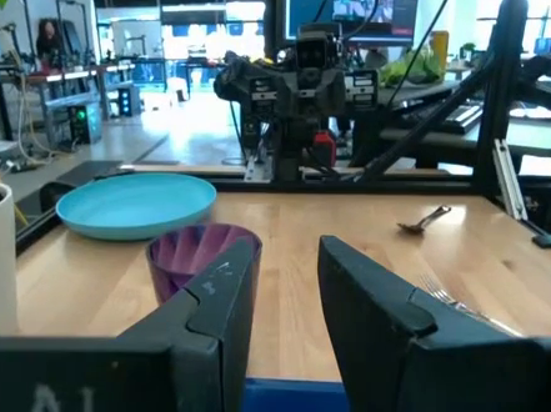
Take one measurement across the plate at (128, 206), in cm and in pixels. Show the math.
Actual span ≈ 22.7 cm
Edges: (58, 213), (213, 200)
Apparent span = √((213 − 58)² + (213 − 200)²) = 156 px
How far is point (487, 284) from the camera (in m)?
0.453
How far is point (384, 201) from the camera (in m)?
0.710
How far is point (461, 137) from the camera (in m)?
0.863
